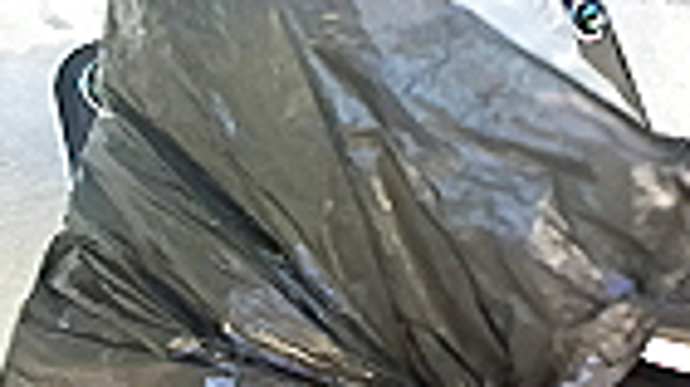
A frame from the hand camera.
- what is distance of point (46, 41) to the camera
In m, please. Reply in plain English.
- Looking through the camera, point (46, 41) is about 0.693m away.
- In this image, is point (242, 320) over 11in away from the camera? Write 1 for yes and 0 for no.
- 0
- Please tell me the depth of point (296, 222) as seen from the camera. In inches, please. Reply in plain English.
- The estimated depth of point (296, 222) from the camera is 5.6in.
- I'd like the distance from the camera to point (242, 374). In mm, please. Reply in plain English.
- The z-distance from the camera to point (242, 374) is 149mm.
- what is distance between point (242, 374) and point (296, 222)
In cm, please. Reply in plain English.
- A string stretched from point (242, 374) to point (296, 222) would measure 5.5cm.
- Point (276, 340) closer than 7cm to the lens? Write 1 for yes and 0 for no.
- 0
